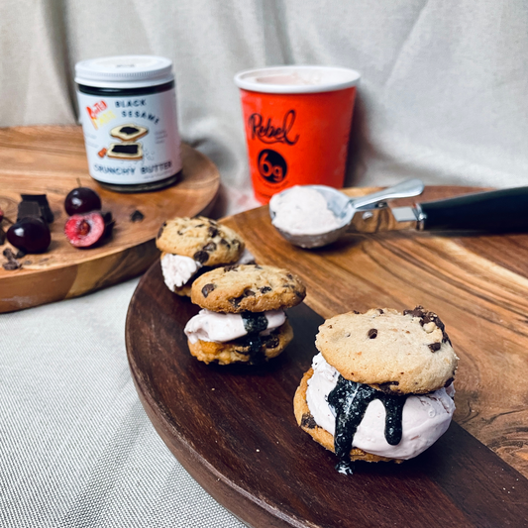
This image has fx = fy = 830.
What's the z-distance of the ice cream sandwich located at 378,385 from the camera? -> approximately 36.0 cm
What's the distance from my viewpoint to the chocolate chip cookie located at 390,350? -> approximately 36.3 cm
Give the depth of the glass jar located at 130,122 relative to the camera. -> approximately 55.7 cm
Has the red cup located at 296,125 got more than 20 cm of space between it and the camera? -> yes
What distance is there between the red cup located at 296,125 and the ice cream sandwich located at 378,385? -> approximately 25.1 cm
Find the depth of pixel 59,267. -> approximately 48.6 cm
